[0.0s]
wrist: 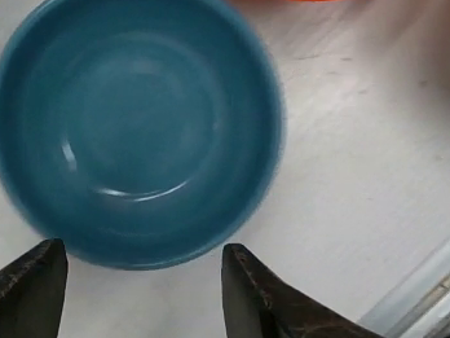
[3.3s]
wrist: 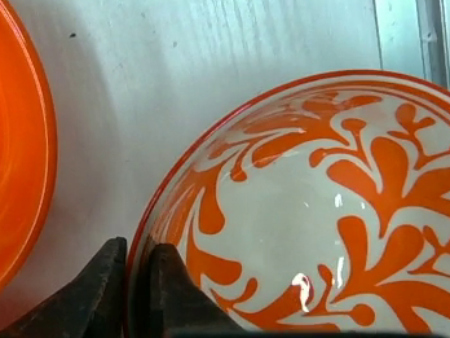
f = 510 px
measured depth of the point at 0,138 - 14 cm.
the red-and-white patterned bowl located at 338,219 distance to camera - 18 cm.
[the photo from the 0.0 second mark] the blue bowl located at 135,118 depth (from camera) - 23 cm.
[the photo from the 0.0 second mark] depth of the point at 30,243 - 24 cm.
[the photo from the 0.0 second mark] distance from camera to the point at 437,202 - 27 cm.
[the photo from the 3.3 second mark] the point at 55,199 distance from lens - 18 cm.
